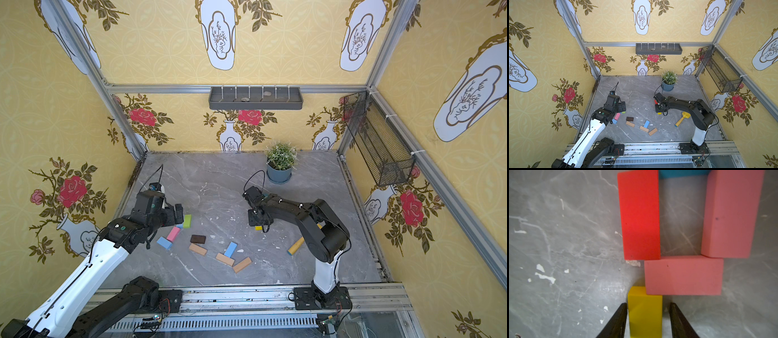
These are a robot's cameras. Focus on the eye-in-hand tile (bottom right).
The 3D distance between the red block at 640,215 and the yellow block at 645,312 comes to 8 cm.
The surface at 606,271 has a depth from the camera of 10 cm.
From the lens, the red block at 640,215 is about 7 cm away.
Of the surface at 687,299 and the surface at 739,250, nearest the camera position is the surface at 739,250.
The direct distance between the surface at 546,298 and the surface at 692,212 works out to 18 cm.
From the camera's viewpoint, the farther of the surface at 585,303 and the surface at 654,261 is the surface at 585,303.
